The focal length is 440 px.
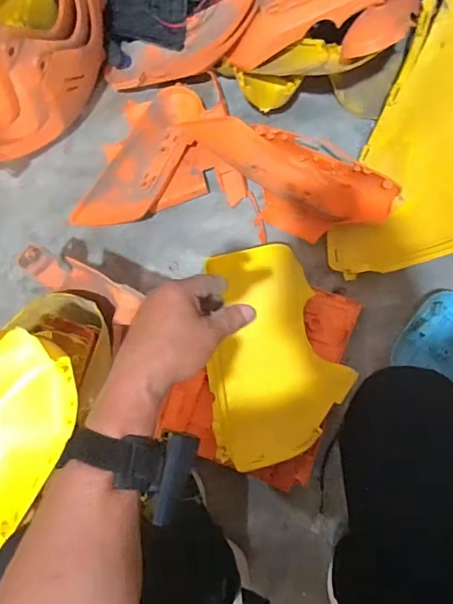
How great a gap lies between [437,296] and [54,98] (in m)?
0.745

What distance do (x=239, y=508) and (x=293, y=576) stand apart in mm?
130

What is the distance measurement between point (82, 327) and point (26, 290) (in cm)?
28.3

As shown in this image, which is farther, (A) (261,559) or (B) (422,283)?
(B) (422,283)

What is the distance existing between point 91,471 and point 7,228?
69.0 centimetres

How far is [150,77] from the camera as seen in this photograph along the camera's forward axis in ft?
2.784

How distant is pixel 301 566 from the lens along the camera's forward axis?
2.376 ft

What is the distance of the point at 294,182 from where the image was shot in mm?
809

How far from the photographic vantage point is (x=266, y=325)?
745 mm

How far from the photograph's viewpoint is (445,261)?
812mm

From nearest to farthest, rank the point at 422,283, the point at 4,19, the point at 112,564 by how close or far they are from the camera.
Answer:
1. the point at 112,564
2. the point at 4,19
3. the point at 422,283

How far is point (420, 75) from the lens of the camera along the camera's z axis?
0.722 m

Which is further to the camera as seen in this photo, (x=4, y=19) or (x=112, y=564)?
(x=4, y=19)

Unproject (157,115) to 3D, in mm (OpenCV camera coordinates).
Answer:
(-131, -358, 841)

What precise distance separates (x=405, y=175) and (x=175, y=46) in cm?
50.7

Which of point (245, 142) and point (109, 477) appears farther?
point (245, 142)

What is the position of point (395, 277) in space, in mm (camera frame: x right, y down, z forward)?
(301, -45, 767)

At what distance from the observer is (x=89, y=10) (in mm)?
755

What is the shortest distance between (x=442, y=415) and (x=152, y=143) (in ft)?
2.251

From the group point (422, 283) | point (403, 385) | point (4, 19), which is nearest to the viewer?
point (403, 385)

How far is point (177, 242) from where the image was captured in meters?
0.841

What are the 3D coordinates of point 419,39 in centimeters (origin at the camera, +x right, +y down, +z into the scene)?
(32.6, -44.5, 71.2)

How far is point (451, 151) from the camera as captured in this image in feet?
2.295
